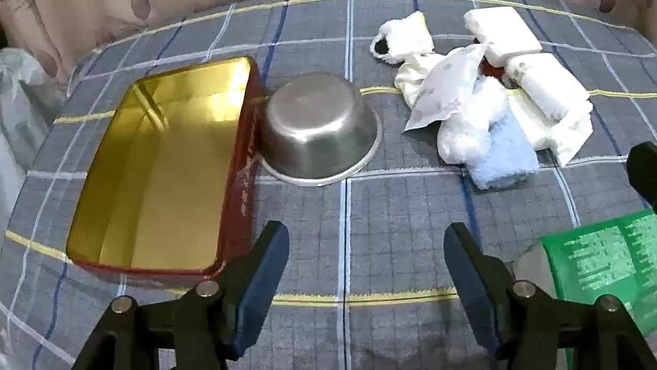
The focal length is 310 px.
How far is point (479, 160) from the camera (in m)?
0.248
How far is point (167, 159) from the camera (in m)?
0.289
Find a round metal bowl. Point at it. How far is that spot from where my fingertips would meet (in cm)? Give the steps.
Where the fingertips would meet: pixel (364, 223), depth ≈ 13.1 cm
Round metal bowl: pixel (320, 131), depth ≈ 26.1 cm
Forward = object depth - fingertip depth = 26.1 - 13.1 = 13.0 cm
Right of the fingertips ≈ -3.7 cm
Down from the fingertips ≈ -4.3 cm
Total distance = sqrt(forward^2 + right^2 + down^2) = sqrt(13.0^2 + (-3.7)^2 + (-4.3)^2) = 14.2 cm
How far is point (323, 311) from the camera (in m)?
0.201
